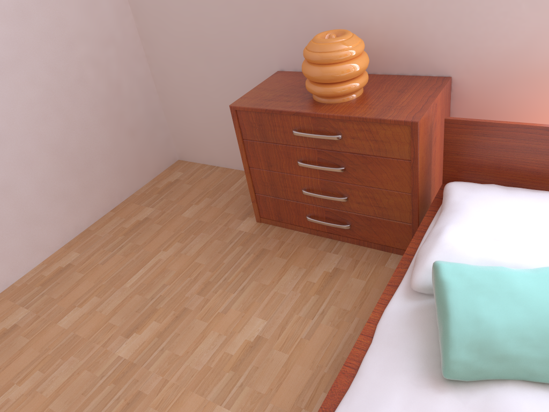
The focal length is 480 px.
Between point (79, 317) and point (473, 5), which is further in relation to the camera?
point (79, 317)

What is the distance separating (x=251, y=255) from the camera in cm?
216

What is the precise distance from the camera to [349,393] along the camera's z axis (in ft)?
3.87

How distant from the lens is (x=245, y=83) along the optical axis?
2.45m

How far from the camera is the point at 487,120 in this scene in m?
1.66

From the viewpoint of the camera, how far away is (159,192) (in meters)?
2.78

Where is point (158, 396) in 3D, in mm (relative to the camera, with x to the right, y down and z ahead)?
(-395, 647, 1619)

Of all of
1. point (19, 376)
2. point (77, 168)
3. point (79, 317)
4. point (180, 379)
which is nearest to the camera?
point (180, 379)

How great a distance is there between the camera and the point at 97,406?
5.34 ft

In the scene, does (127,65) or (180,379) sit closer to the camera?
(180,379)

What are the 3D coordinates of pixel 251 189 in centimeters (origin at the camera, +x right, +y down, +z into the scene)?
(-11, -8, 225)

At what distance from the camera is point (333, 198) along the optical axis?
6.52 feet

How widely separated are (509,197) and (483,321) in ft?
1.98

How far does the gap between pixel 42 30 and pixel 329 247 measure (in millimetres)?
1649

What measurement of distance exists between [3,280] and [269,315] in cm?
132

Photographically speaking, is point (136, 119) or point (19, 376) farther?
point (136, 119)

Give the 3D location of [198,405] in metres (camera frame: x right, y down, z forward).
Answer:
(-0.25, 0.66, 1.56)

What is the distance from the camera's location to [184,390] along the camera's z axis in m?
1.62

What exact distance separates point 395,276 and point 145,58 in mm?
1967

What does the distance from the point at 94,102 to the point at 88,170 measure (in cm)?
36

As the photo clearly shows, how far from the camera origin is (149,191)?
9.21ft

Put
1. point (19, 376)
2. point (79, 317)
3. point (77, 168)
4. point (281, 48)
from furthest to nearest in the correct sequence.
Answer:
point (77, 168)
point (281, 48)
point (79, 317)
point (19, 376)

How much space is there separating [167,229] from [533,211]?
167 centimetres
